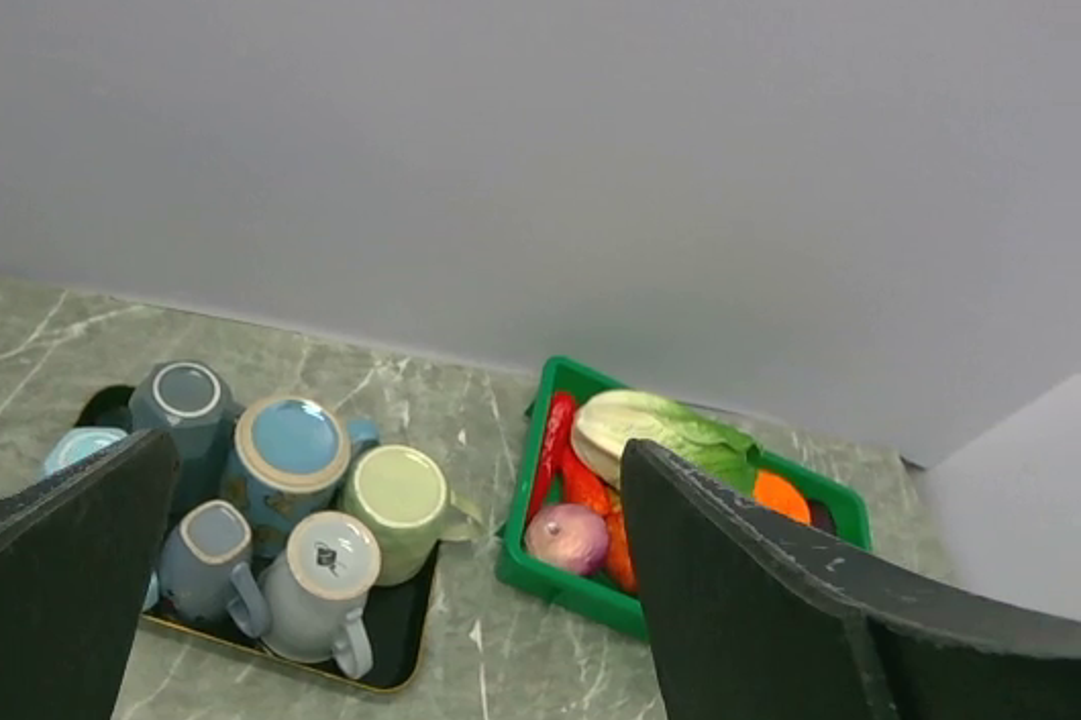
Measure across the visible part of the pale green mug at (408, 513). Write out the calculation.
Actual size ≈ 8.9 cm
Opposite edges: (372, 451), (430, 552)
Size in pixels = √((430 - 372)² + (552 - 451)²) = 116 px
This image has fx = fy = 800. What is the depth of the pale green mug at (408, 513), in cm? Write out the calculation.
Depth = focal length · actual size / size in pixels = 800 · 8.9 / 116 = 61.4 cm
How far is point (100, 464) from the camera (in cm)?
12.3
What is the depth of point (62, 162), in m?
0.629
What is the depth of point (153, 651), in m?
0.567
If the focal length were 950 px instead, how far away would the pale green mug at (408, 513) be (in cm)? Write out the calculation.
Depth = focal length · actual size / size in pixels = 950 · 8.9 / 116 = 72.9 cm
